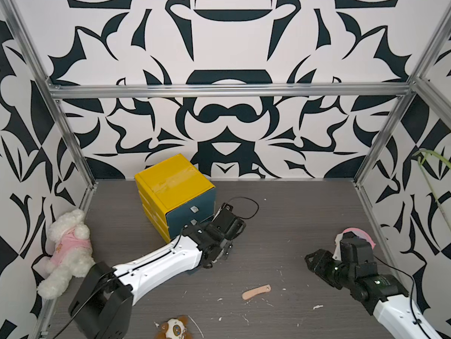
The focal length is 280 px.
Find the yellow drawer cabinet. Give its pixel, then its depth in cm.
(162, 190), 85.7 cm
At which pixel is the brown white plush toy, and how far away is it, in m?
(173, 333), 0.807 m
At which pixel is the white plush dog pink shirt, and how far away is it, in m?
(72, 254), 0.891 m
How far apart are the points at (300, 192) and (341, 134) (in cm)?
27.7
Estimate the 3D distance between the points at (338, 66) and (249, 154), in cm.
43.4
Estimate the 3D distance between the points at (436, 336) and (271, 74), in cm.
80.8
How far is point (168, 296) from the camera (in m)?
0.904
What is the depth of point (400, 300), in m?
0.538
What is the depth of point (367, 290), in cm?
57.3
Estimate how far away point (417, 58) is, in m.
0.885
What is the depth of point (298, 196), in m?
1.211
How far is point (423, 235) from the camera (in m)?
0.909
